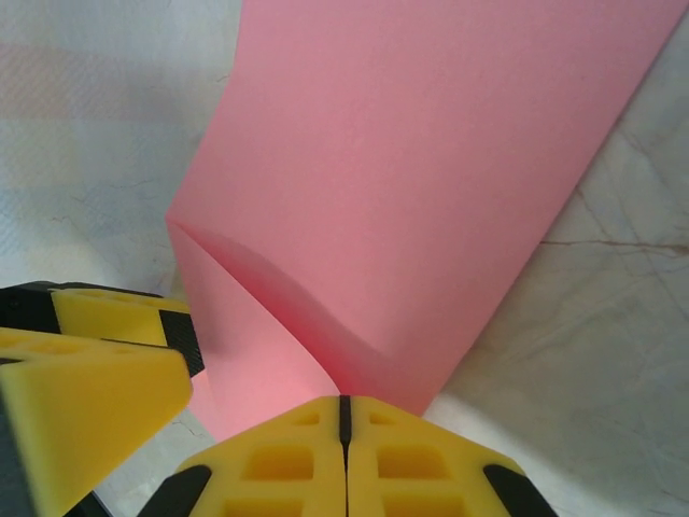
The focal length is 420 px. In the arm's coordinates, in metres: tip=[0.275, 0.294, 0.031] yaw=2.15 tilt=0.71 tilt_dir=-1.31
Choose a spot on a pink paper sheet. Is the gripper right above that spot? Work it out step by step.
Pink paper sheet: at (395, 145)
Where the gripper would land: (387, 388)
Offset right in the image: about 0.000 m
Offset up in the image: about 0.059 m
Image right, in the arm's axes = (cos(yaw), sin(yaw)) = (cos(2.15), sin(2.15)) = (-0.547, 0.837)
Image up, in the arm's axes = (-sin(yaw), cos(yaw)) = (-0.837, -0.547)
Move = offset right * image right + offset up * image up = 0.000 * (-0.547, 0.837) + 0.059 * (-0.837, -0.547) = (-0.049, -0.032) m
New position = tip + move = (0.275, 0.294) + (-0.049, -0.032) = (0.226, 0.262) m
Distance to move = sqrt((-0.049)^2 + (-0.032)^2) = 0.059 m
Lined up (within 0.02 m)? 0.059 >= 0.02, so no
